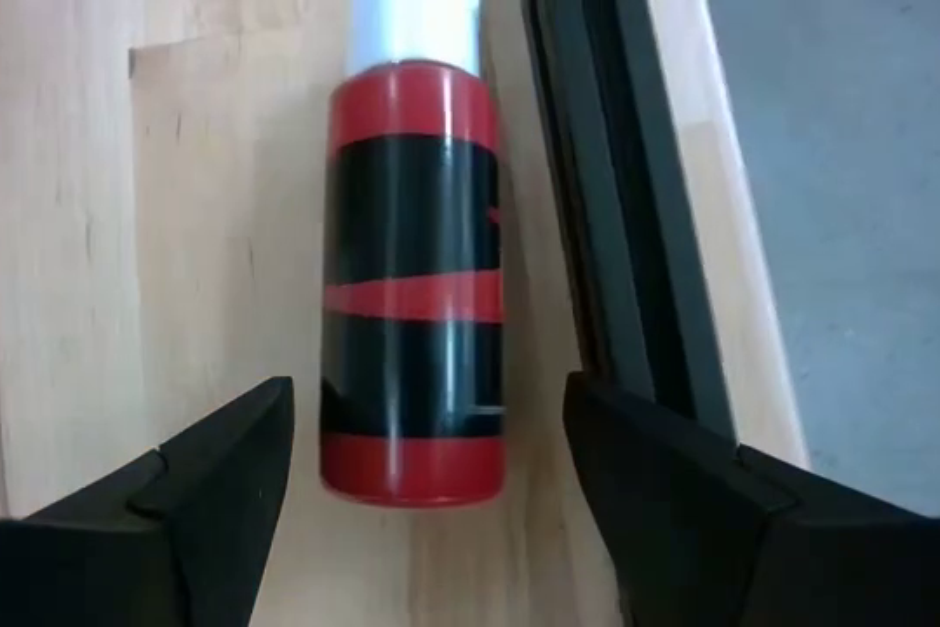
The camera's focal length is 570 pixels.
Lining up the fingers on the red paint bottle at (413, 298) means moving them 0.6 cm left and 2.6 cm up.
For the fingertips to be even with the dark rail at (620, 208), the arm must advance 0.9 cm.
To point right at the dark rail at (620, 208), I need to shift 3.3 cm right and 3.7 cm up.
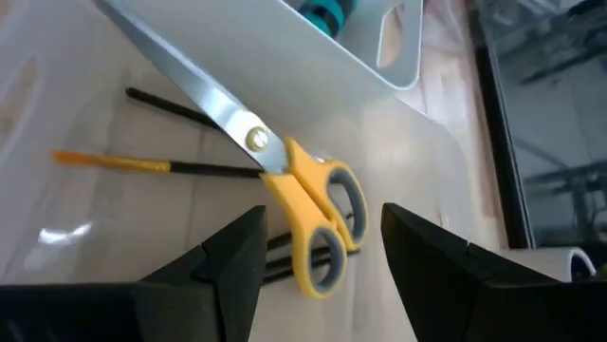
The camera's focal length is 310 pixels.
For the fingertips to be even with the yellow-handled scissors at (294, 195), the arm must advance 4.6 cm.
